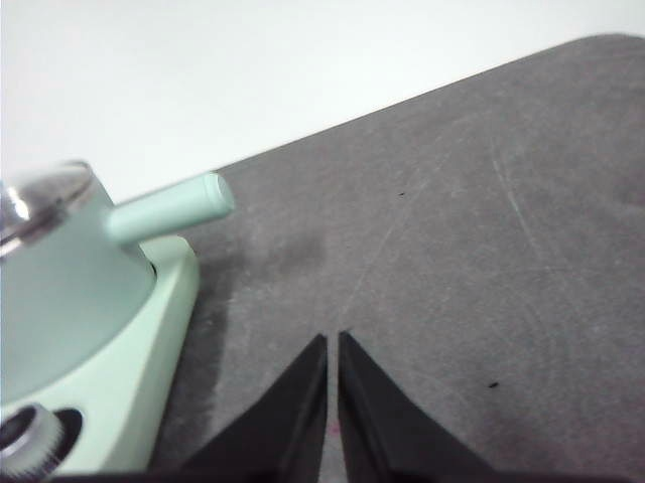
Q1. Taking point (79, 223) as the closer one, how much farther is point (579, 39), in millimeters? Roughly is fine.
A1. About 387 millimetres further away.

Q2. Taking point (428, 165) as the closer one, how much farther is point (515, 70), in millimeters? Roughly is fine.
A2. About 158 millimetres further away.

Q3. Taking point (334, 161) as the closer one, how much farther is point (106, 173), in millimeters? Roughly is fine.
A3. About 132 millimetres further away.

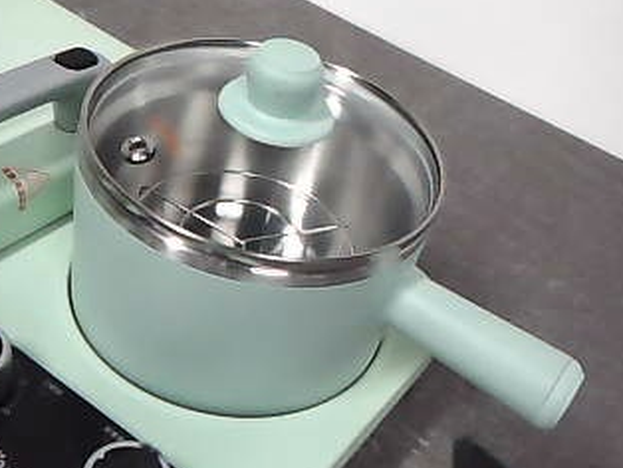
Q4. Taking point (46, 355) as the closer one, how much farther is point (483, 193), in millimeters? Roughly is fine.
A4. About 268 millimetres further away.

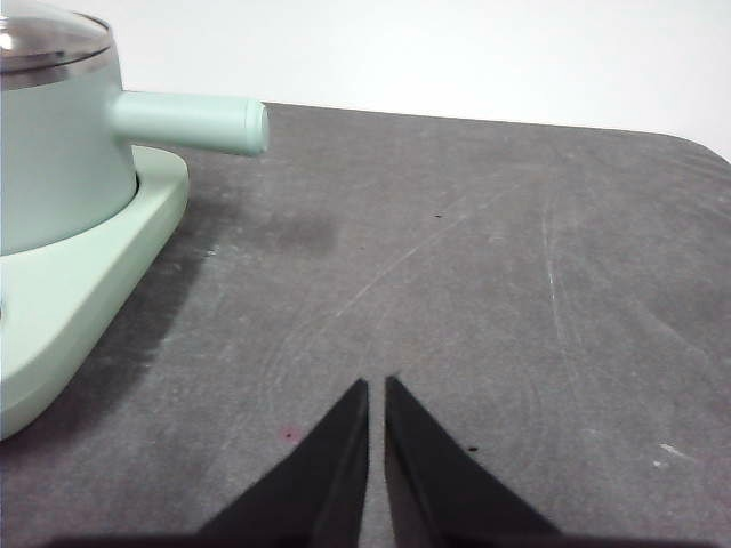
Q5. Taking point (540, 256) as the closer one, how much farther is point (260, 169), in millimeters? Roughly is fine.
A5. About 95 millimetres further away.

